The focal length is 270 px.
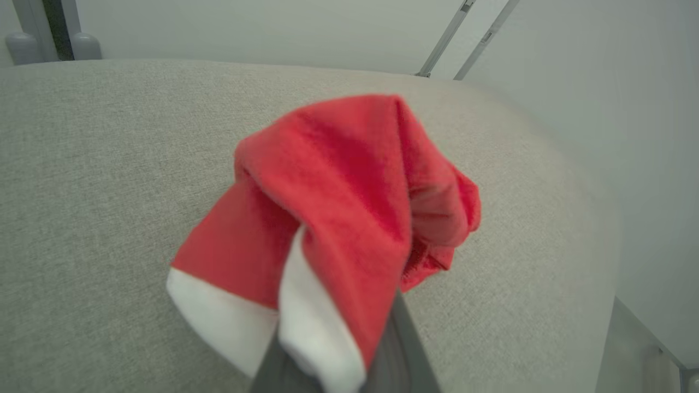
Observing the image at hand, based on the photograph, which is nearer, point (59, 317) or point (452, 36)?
point (59, 317)

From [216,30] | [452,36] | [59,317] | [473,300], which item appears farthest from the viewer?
[452,36]

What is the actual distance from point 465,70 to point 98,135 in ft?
3.471

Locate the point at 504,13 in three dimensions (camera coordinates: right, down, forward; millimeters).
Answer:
(499, -575, 822)

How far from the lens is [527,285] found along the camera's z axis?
0.781 ft

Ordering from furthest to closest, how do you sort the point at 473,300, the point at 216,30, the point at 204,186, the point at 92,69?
1. the point at 216,30
2. the point at 92,69
3. the point at 473,300
4. the point at 204,186

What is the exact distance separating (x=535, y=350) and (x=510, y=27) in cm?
98.0

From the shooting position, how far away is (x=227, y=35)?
0.558 meters

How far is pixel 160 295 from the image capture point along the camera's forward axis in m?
0.132

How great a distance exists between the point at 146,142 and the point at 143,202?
2.21 inches

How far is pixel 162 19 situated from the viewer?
1.542 ft

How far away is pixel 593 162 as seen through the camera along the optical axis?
0.752m

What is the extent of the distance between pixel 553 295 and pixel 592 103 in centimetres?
77.8

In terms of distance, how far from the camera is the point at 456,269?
21.4 centimetres

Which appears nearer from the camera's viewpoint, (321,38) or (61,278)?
(61,278)

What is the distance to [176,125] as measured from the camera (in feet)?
0.689

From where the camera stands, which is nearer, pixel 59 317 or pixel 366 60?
pixel 59 317

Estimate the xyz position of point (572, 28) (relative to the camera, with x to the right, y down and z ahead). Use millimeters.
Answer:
(636, -469, 716)

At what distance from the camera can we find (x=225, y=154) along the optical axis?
0.674 feet

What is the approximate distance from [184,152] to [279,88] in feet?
0.500

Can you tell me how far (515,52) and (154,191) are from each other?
3.418 feet

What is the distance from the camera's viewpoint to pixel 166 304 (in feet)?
0.430

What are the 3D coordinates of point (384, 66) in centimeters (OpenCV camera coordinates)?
(12.7, -43.4, 90.3)
